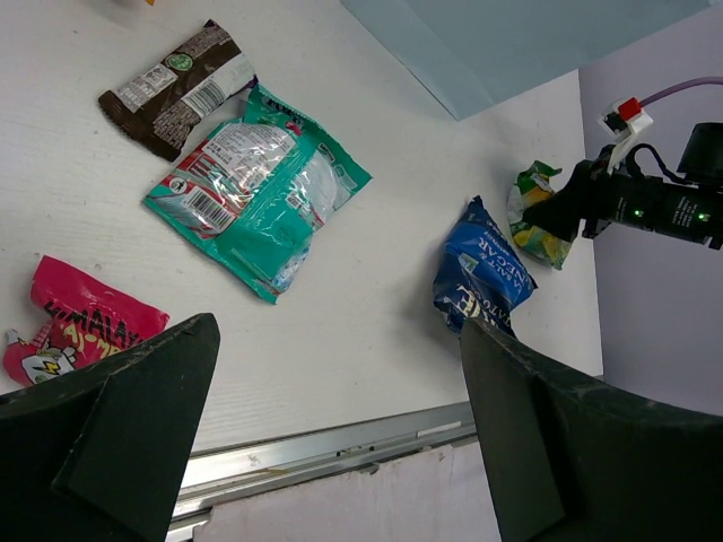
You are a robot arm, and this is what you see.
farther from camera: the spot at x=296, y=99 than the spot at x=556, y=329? No
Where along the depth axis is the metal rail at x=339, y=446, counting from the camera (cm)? 40.9 cm
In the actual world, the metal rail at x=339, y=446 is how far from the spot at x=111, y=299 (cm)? 23.6 cm
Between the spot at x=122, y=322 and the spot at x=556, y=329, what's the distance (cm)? 60.6 cm
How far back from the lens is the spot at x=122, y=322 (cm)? 29.0 cm
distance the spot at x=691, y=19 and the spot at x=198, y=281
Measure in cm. 90.7 cm
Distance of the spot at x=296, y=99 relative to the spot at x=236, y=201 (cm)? 13.6 cm
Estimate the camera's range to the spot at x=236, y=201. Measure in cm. 33.6 cm
